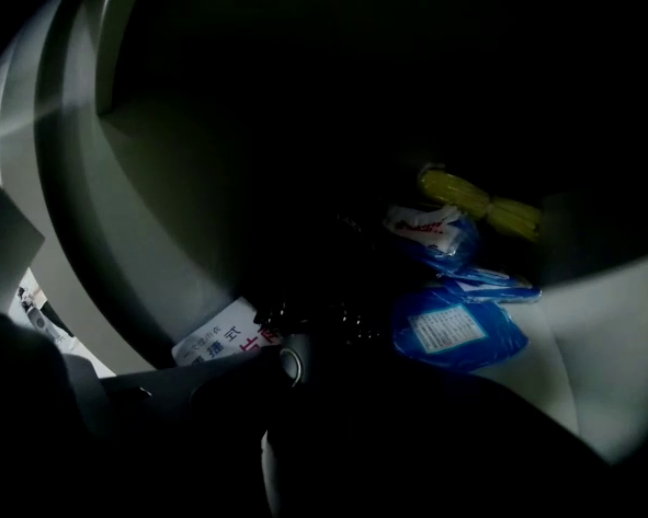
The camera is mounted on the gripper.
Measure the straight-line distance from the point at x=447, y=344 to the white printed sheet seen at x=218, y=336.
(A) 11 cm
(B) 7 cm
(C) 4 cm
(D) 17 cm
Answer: (D) 17 cm
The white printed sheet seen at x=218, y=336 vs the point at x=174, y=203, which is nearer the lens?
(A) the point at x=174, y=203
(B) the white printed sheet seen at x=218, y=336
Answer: (A) the point at x=174, y=203
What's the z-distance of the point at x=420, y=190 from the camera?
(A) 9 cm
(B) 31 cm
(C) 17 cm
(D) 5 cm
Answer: (C) 17 cm
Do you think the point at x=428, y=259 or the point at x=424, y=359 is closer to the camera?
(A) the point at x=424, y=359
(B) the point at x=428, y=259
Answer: (A) the point at x=424, y=359
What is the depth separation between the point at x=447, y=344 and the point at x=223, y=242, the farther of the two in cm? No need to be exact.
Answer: 4 cm
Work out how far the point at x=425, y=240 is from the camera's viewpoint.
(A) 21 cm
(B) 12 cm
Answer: (B) 12 cm
